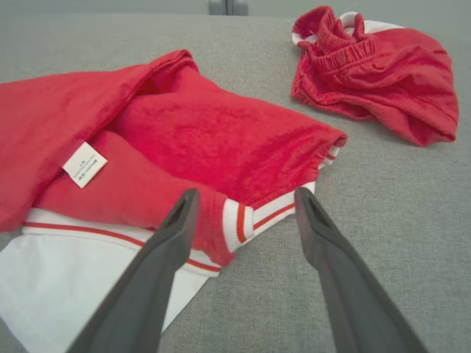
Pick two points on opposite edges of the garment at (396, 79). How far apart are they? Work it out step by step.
Physical size ~ 17.1 cm
Opposite edges: (294, 42), (457, 102)
Size in the image = sqrt((457 - 294)**2 + (102 - 42)**2) = 174 px
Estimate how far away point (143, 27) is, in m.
0.336
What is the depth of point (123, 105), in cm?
20.5
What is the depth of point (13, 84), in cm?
24.1
